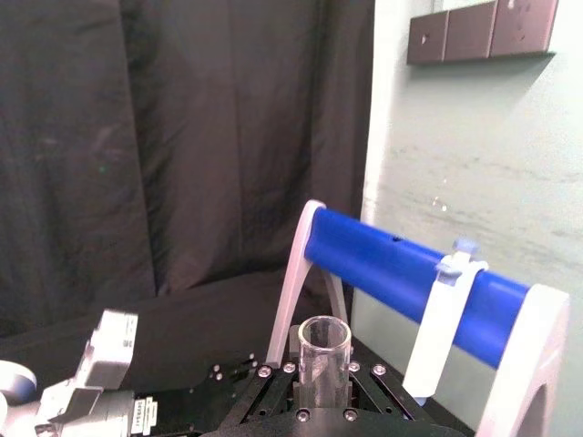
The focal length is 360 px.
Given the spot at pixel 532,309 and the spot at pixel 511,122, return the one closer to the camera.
spot at pixel 532,309
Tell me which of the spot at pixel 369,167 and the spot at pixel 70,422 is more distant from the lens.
spot at pixel 369,167
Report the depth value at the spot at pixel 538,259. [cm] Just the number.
63.7
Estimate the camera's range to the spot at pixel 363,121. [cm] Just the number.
86.0
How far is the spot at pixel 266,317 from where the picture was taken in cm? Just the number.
70.8
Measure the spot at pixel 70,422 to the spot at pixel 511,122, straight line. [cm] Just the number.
75.0
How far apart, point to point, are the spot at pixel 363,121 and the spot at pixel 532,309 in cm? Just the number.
67.3
